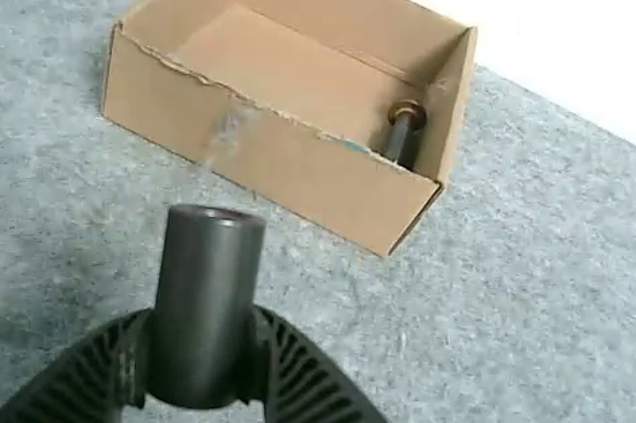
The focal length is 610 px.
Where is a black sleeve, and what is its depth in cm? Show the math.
Position in the image: (208, 275)
Edges: (189, 408), (218, 207)
Size in the image = √((218 − 189)² + (408 − 207)²) = 203 px
Actual size ≈ 3.7 cm
Distance = focal length × actual size / size in the image = 610 × 3.7 / 203 = 11.1 cm
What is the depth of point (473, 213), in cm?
31.3
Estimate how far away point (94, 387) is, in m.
0.096
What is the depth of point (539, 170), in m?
0.355
